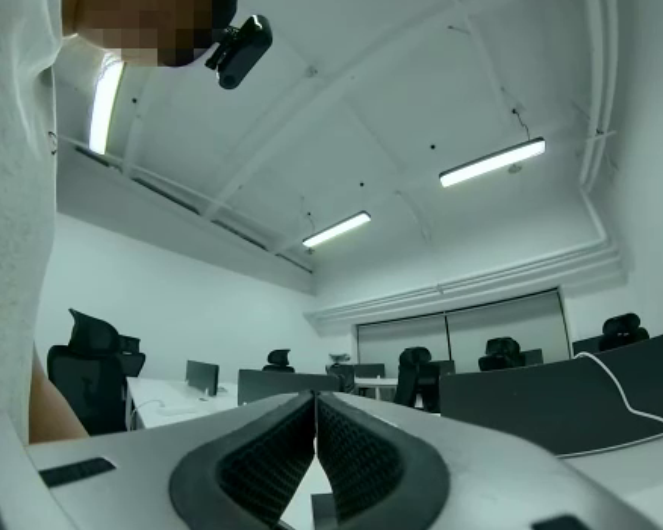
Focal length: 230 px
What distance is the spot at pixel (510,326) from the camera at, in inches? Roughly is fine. about 113in
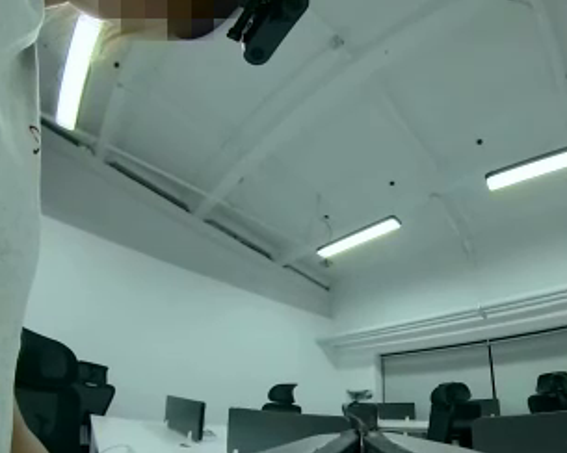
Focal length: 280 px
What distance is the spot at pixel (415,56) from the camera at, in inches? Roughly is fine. about 80in
